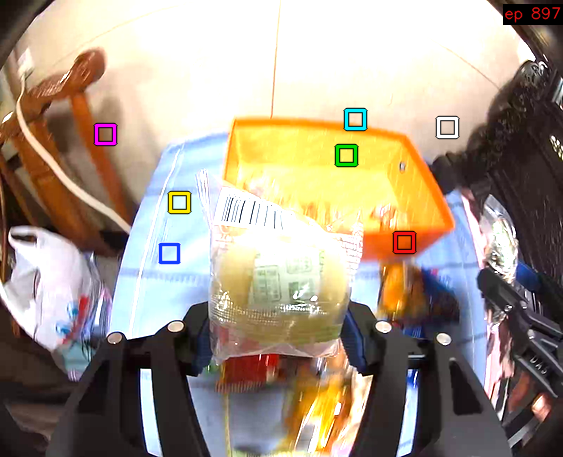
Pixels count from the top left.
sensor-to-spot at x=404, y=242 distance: 10.7 in
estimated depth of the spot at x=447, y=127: 14.0 in
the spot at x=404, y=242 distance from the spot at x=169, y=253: 14.1 in
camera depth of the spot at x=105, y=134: 15.0 in
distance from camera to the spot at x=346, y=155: 16.0 in
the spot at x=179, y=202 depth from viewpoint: 14.4 in
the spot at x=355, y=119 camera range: 15.5 in
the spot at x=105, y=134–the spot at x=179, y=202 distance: 13.2 in
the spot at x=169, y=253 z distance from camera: 12.5 in
